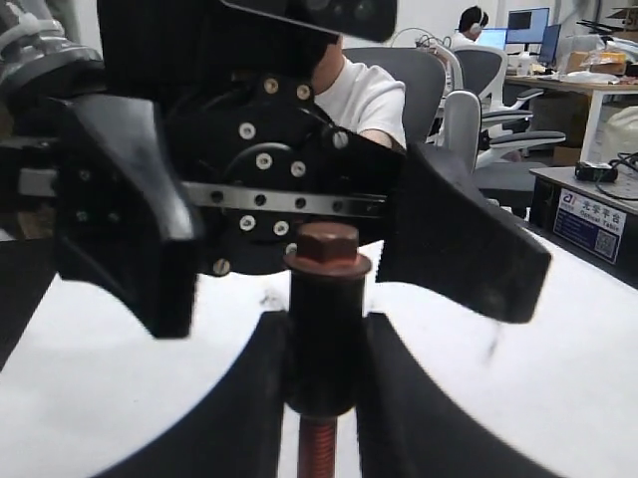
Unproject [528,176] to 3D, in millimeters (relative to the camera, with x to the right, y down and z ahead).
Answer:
(830, -163, 1985)

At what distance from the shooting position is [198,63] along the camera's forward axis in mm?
159

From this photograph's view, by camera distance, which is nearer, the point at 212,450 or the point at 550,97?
the point at 212,450

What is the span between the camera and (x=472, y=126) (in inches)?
47.93

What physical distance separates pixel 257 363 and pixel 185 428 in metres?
0.021

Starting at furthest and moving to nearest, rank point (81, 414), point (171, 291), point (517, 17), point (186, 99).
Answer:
point (517, 17)
point (81, 414)
point (186, 99)
point (171, 291)

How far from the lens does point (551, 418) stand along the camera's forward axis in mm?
338

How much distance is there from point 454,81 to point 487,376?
1.686m

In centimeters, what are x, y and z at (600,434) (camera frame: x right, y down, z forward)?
(18.3, 14.5, 32.5)

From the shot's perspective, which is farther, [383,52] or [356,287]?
[383,52]

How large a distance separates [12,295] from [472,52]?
2.992 metres

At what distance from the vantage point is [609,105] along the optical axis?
2837 millimetres

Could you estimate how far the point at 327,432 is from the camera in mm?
112

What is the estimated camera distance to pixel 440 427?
7.2cm

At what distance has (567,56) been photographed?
307.5cm

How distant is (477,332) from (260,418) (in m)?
0.400

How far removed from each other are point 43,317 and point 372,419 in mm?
459

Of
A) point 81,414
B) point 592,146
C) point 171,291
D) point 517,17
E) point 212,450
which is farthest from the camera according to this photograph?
point 517,17

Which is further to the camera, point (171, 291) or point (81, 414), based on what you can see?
point (81, 414)

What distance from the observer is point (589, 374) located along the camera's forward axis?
384 millimetres

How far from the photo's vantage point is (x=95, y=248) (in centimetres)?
12.5

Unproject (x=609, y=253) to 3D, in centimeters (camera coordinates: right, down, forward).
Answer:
(36.5, 4.7, 62.8)

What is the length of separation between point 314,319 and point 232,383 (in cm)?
2.8
